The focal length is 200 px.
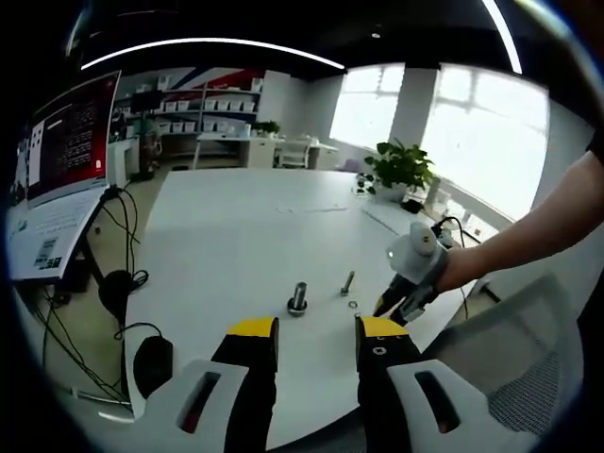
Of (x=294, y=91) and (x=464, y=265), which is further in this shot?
(x=294, y=91)

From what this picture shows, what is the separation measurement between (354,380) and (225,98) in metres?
5.621

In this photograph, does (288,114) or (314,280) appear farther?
(288,114)

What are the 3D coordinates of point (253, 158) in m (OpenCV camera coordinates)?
(-0.914, -1.109, 2.893)

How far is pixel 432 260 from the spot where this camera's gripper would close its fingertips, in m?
0.186

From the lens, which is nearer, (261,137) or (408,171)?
(408,171)

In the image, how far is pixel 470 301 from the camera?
4.795 ft

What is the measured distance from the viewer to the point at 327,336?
308mm

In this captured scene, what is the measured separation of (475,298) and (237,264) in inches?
90.24

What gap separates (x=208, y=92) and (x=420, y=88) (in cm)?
475.4

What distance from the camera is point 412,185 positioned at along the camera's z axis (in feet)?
3.341

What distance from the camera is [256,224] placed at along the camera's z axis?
1.919 feet

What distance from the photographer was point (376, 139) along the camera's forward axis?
11.020 ft

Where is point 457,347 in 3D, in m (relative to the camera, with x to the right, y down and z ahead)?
(0.299, 0.244, 0.274)

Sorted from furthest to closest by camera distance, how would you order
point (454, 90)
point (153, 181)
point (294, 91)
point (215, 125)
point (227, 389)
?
point (294, 91) → point (215, 125) → point (153, 181) → point (454, 90) → point (227, 389)

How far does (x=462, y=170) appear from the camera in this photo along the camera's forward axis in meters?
2.064

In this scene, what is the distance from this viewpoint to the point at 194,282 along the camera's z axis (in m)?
0.344

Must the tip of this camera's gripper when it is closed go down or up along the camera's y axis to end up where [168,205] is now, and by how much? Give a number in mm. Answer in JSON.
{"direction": "up", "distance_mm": 136}

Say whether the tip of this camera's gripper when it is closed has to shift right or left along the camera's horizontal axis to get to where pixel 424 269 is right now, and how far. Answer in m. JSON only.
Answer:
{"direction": "right", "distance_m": 0.149}

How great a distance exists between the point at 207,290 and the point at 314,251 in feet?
0.936

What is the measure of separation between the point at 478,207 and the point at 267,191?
256.6cm

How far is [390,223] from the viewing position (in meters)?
0.786

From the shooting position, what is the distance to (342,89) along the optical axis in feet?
12.671

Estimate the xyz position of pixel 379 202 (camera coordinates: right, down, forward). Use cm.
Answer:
(35.3, -13.9, 99.2)

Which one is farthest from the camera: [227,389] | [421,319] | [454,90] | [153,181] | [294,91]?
[294,91]

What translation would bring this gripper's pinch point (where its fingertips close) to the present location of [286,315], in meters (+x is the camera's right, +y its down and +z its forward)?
(-0.043, 0.104, 0.208)

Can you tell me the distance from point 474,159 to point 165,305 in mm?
3114
